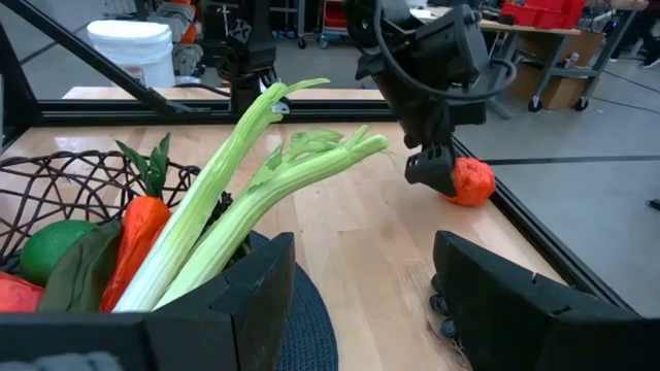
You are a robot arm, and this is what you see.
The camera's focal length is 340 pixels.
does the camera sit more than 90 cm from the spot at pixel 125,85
nope
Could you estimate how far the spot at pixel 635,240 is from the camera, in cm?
169.8 cm
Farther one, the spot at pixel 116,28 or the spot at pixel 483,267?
the spot at pixel 116,28
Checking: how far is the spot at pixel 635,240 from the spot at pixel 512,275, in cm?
224.9 cm
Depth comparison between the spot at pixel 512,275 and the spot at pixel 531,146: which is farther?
the spot at pixel 531,146
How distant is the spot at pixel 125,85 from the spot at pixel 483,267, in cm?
62.5 cm
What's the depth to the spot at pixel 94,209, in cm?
37.4 cm
